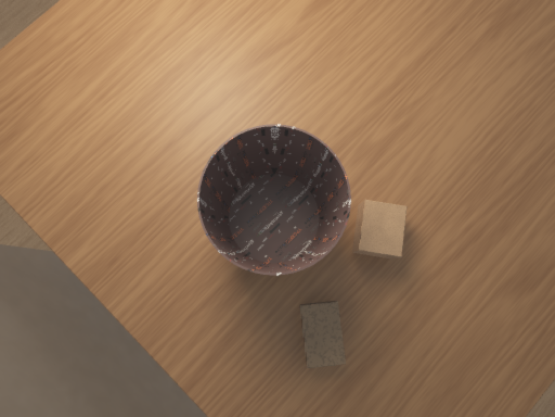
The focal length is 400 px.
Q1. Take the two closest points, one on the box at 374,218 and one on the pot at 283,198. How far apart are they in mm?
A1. 43 mm

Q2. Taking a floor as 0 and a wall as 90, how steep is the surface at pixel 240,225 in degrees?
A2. 0 deg

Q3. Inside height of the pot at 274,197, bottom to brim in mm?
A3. 151 mm

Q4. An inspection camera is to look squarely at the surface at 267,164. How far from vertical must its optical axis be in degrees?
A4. 79 deg

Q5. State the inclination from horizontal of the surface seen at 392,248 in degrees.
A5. 0 deg

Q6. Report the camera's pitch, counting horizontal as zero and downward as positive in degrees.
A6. 80 deg

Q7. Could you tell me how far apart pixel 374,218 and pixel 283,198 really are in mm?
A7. 141 mm

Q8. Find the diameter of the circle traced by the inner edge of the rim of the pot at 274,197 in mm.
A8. 173 mm

